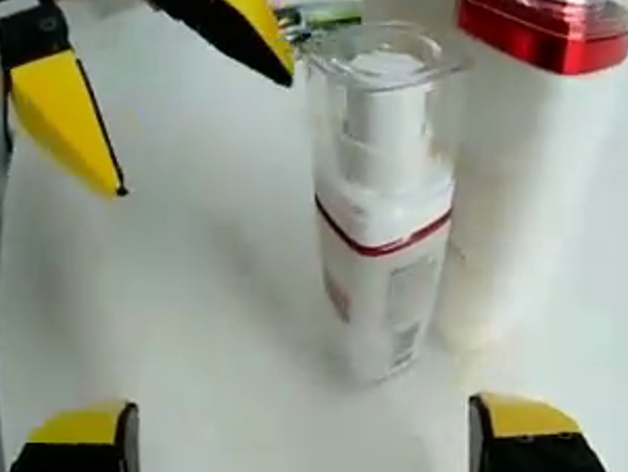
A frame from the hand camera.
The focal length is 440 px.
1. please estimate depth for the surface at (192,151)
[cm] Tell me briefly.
The distance between the lens and the surface at (192,151) is 27.4 cm.
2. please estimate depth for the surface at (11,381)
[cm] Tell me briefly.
The distance between the lens and the surface at (11,381) is 16.7 cm.
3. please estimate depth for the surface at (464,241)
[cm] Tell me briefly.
The distance between the lens and the surface at (464,241) is 12.6 cm.
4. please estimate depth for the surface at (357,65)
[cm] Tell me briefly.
The distance between the lens and the surface at (357,65) is 8.2 cm.
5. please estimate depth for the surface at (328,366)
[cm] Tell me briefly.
The distance between the lens and the surface at (328,366) is 16.8 cm.
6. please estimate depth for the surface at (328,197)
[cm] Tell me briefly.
The distance between the lens and the surface at (328,197) is 10.2 cm.
